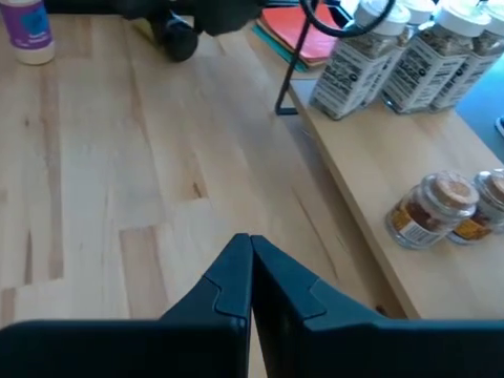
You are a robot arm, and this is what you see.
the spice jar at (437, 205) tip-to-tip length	2.6 inches
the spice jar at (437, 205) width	1.6 inches
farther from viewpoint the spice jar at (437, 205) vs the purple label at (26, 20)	the purple label
